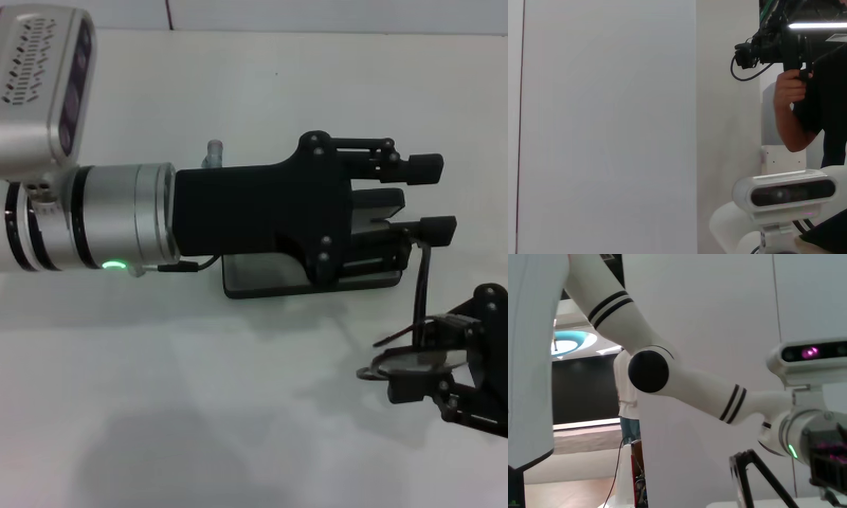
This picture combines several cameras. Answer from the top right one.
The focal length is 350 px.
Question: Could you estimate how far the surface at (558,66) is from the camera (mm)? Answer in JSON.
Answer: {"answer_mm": 795}

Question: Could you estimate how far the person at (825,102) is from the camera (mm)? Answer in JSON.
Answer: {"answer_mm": 966}

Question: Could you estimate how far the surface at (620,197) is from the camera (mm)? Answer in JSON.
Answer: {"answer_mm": 764}

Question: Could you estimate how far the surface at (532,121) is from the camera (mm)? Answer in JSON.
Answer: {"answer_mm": 780}

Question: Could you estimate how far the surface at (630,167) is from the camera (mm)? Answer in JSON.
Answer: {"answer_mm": 771}

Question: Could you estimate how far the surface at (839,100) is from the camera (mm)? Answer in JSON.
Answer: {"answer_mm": 922}

